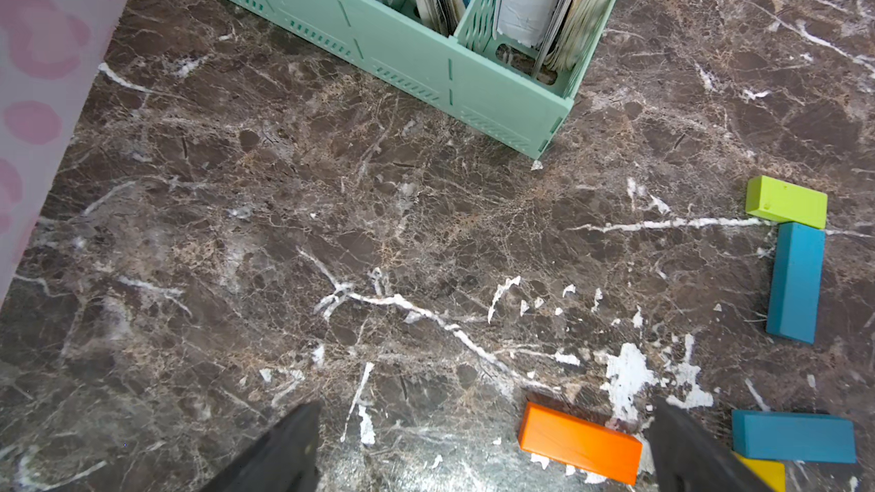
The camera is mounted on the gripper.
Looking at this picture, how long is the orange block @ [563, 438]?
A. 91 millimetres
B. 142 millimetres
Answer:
A.
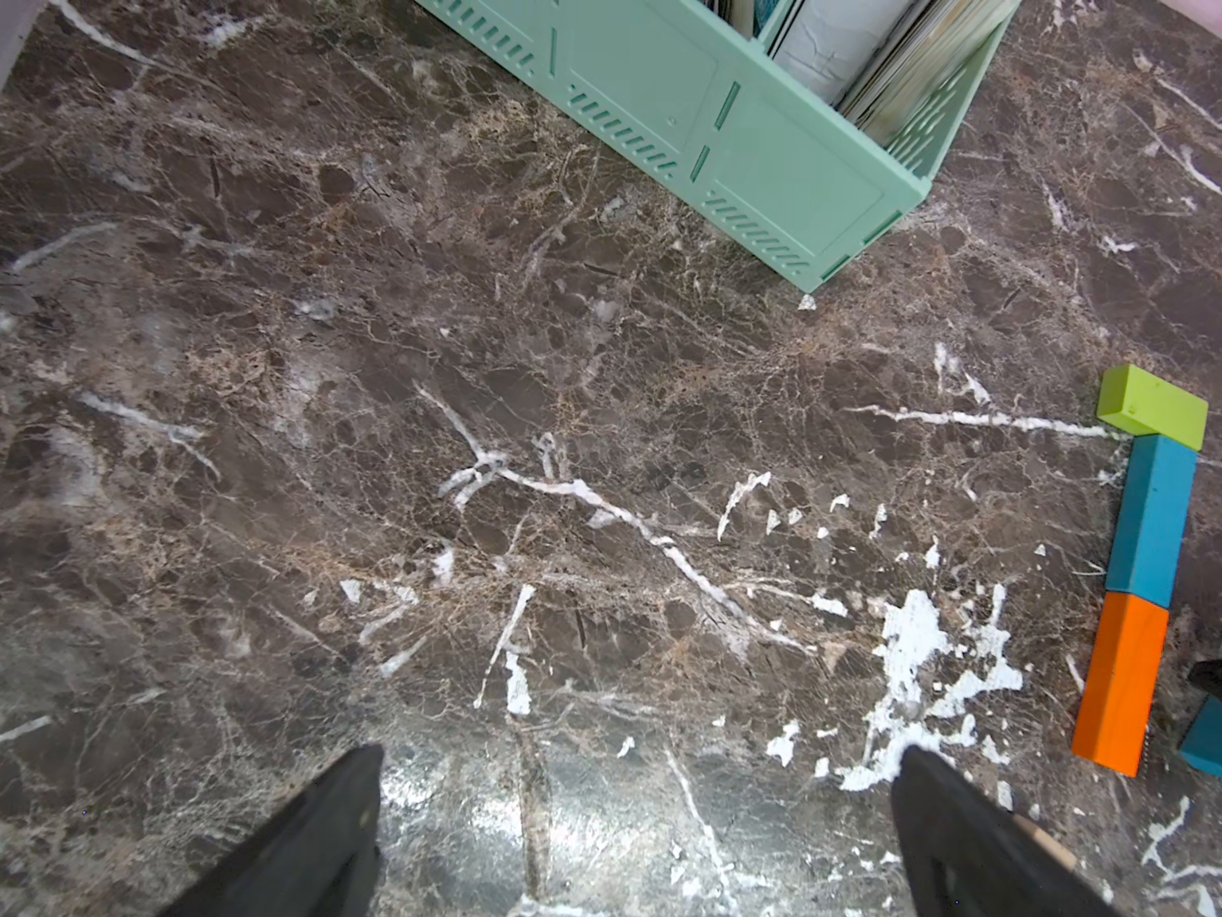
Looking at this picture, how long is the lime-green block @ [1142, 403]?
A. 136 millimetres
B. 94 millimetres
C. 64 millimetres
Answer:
C.
